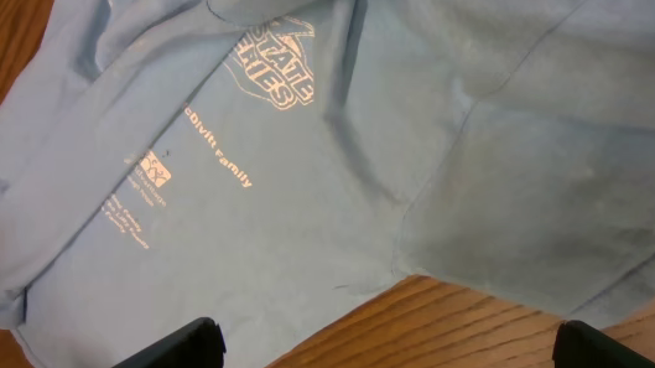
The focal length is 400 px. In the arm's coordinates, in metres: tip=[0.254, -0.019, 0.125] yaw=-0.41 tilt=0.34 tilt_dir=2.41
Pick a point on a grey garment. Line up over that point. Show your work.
Grey garment: at (524, 150)
Spot straight below the gripper: (468, 183)
Gap right in the picture ≈ 0.027 m
Gap up in the picture ≈ 0.020 m
Picture right, in the arm's axes = (cos(yaw), sin(yaw)) = (cos(-0.41), sin(-0.41)) = (0.917, -0.399)
Picture up, in the arm's axes = (-sin(yaw), cos(yaw)) = (0.399, 0.917)
Move = gap right × picture right + gap up × picture up = 0.027 × (0.917, -0.399) + 0.020 × (0.399, 0.917) = (0.033, 0.008) m
New position = tip + move = (0.254, -0.019) + (0.033, 0.008) = (0.287, -0.011) m
Distance to move = √(0.033² + 0.008²) = 0.034 m
Lined up already (within 0.02 m)? 0.034 ≥ 0.02, so no
